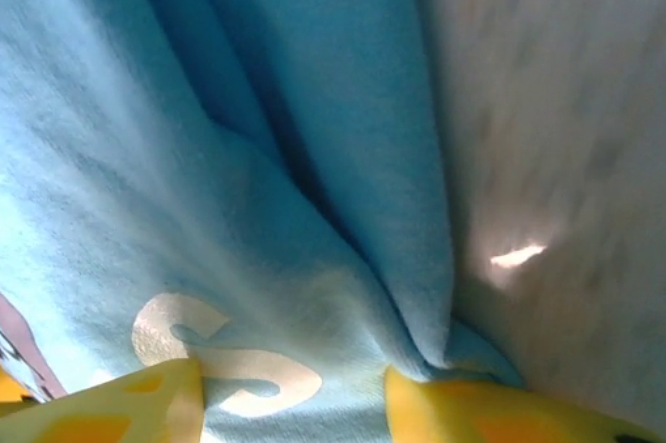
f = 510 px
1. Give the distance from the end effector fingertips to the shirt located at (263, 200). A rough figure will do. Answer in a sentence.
Measured at the fingertips, my distance to the shirt located at (263, 200) is 4 cm.
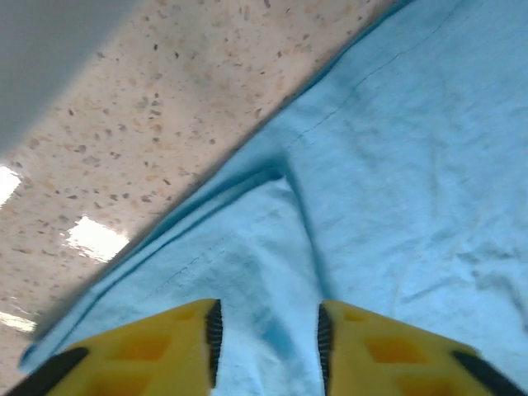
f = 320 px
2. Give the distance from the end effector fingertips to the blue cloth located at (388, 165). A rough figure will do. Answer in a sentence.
Measured at the fingertips, my distance to the blue cloth located at (388, 165) is 10 cm.
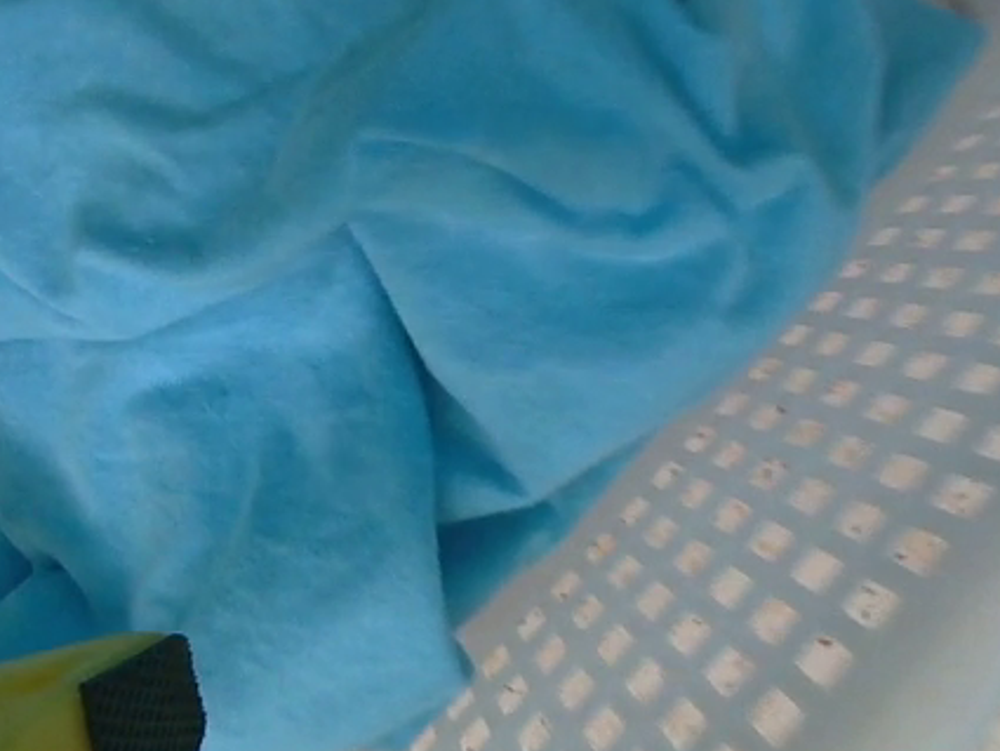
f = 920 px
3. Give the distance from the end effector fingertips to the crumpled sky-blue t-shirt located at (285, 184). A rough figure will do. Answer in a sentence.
Measured at the fingertips, my distance to the crumpled sky-blue t-shirt located at (285, 184) is 9 cm.
